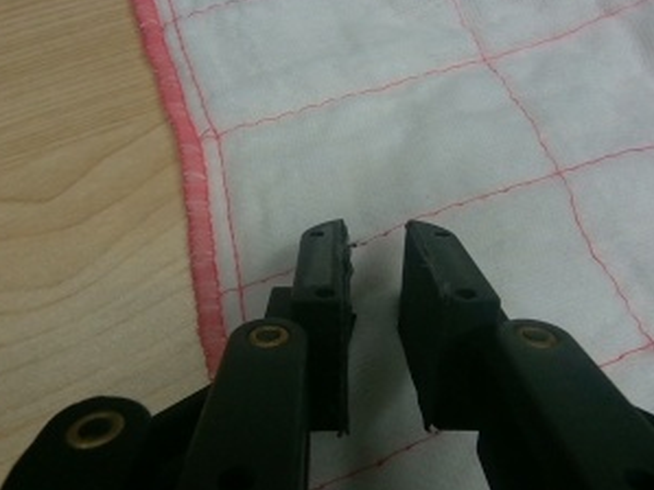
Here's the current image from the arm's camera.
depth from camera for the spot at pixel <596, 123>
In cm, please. about 13.4 centimeters
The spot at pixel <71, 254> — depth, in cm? about 11.9 centimeters
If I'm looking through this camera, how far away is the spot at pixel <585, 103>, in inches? about 5.4 inches
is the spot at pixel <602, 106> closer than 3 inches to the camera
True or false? false
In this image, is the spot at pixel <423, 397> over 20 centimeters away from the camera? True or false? false
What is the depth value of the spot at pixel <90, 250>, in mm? about 119 millimeters
